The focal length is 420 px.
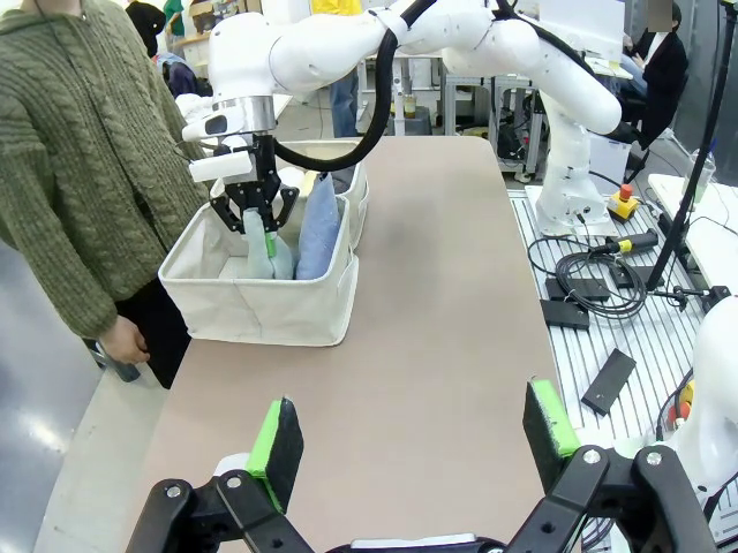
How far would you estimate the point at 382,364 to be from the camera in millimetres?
618

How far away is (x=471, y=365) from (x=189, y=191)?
65.8cm

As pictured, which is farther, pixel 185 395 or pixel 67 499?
pixel 67 499

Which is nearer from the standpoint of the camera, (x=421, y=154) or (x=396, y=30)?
(x=396, y=30)

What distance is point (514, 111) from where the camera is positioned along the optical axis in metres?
2.861

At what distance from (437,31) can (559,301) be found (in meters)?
0.615

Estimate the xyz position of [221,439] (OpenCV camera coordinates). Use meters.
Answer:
(-0.204, 0.225, 0.539)

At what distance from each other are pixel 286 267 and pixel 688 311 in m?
0.916

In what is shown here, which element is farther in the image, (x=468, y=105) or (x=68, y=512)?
(x=468, y=105)

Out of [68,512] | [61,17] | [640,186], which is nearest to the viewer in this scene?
[61,17]

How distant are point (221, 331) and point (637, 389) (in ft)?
2.544

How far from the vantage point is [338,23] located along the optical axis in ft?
1.517

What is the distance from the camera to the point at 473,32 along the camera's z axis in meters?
0.573

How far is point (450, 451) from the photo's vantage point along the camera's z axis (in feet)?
1.667

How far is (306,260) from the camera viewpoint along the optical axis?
0.650 m

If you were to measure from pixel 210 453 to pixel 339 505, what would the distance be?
0.197m

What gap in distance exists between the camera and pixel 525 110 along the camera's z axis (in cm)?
268.5

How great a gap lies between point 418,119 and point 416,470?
262.7cm

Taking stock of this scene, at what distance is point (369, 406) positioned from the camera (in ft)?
1.866

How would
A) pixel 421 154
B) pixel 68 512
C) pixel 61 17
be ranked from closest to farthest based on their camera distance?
pixel 61 17, pixel 421 154, pixel 68 512

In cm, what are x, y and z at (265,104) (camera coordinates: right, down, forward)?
(-13.4, -23.5, 51.3)

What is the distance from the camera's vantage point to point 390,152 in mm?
1104

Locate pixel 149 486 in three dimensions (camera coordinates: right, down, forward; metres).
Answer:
(-0.306, 0.291, 0.483)
